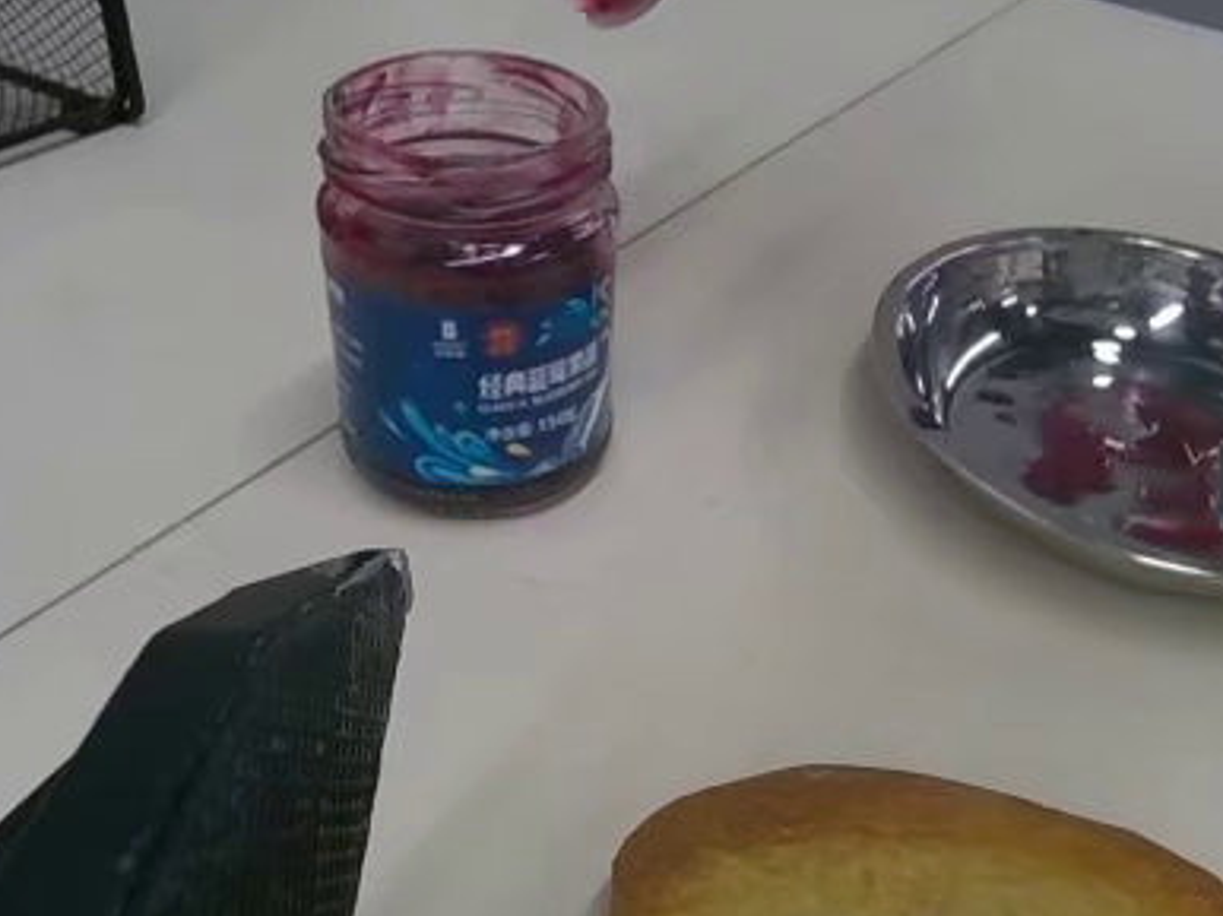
From the viewpoint of this photo, the jar seen at (467, 207) is 9in away.
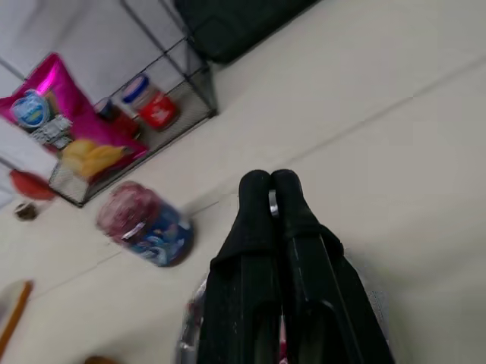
From the viewpoint of this photo, the jar seen at (135, 218) is 10in away.
